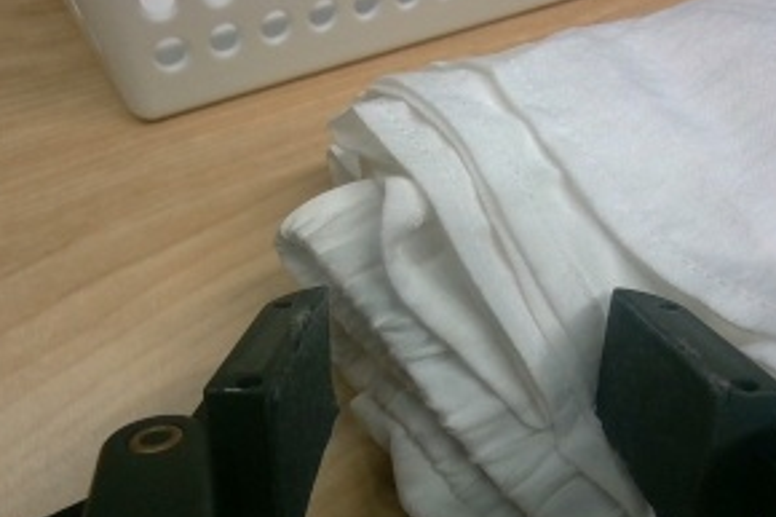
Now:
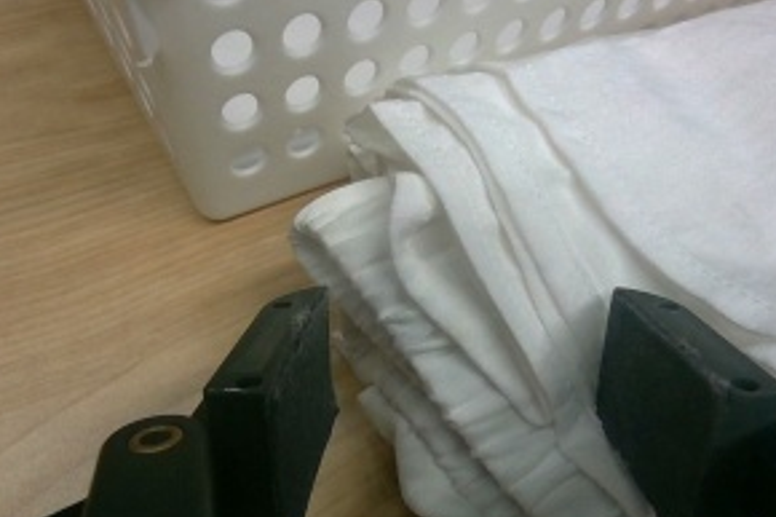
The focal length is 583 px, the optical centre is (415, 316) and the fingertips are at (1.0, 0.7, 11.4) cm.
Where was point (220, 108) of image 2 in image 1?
out of view
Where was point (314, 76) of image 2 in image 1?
out of view
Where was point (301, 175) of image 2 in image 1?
[227, 77]
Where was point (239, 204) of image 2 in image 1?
[170, 104]
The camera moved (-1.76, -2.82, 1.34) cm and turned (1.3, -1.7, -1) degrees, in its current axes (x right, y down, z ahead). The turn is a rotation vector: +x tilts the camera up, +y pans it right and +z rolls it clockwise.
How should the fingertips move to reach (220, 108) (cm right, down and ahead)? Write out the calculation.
Same point in image 1: out of view, so can't triangulate
Estimated depth ≈ 12.4 cm
Right of the camera = (x − centre x) × depth / focal length = (220 − 415) × 12.4 / 583 = -4.1 cm
Down from the camera = (y − centre y) × depth / focal length = (108 − 316) × 12.4 / 583 = -4.4 cm
From the fingertips = (right, down, depth) − fingertips = (-4.1, -4.4, 12.4) − (1.0, 0.7, 11.4) = (-5.1, -5.1, 1.0) cm
If I closed now, would that point be between the fingertips? no
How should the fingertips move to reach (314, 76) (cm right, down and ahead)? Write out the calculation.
Same point in image 1: out of view, so can't triangulate
Estimated depth ≈ 13.0 cm
Right of the camera = (x − centre x) × depth / focal length = (314 − 415) × 13.0 / 583 = -2.3 cm
Down from the camera = (y − centre y) × depth / focal length = (76 − 316) × 13.0 / 583 = -5.4 cm
From the fingertips = (right, down, depth) − fingertips = (-2.3, -5.4, 13.0) − (1.0, 0.7, 11.4) = (-3.3, -6.1, 1.6) cm
If I closed now, would that point be between the fingertips? no
